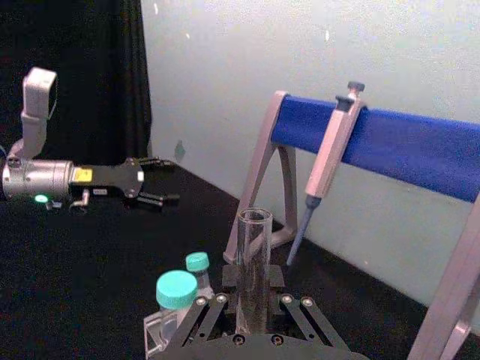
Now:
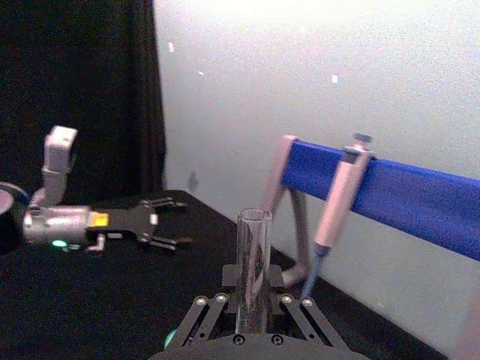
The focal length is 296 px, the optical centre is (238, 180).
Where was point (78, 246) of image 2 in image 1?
[61, 204]
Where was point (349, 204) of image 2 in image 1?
[340, 154]
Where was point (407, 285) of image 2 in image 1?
[392, 241]
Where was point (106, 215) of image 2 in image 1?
[90, 171]
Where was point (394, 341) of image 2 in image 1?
[378, 294]
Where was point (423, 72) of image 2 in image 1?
[418, 23]
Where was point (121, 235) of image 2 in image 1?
[106, 191]
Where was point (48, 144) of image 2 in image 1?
[26, 85]
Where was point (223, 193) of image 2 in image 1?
[210, 161]
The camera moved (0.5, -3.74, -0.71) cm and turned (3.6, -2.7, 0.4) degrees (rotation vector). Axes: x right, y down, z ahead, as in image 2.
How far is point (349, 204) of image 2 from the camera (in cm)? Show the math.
Same point in image 1: (340, 154)
Lens distortion: small
Corrected for the turn = (340, 154) rotated by (-3.6, 2.7, -0.4) degrees = (355, 172)
Shift in y = 172 − 204 = -32 px
Pixels from centre = 172 − 180 = -8 px
Depth = (focal length × move down − pixels from centre × move ahead) ÷ shift = (296 × (-3.74) − (-8) × (-0.71)) ÷ (-32) = (-1107.04 − 5.68) ÷ (-32) = -1112.72 ÷ (-32) = 34.8 cm
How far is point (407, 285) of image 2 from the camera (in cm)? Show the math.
Same point in image 1: (392, 241)
Lens distortion: small
Corrected for the turn = (392, 241) rotated by (-3.6, 2.7, -0.4) degrees = (413, 261)
Shift in y = 261 − 285 = -24 px
Pixels from centre = 261 − 180 = 81 px
Depth = (focal length × move down − pixels from centre × move ahead) ÷ shift = (296 × (-3.74) − 81 × (-0.71)) ÷ (-24) = (-1107.04 − (-57.51)) ÷ (-24) = -1049.53 ÷ (-24) = 43.7 cm
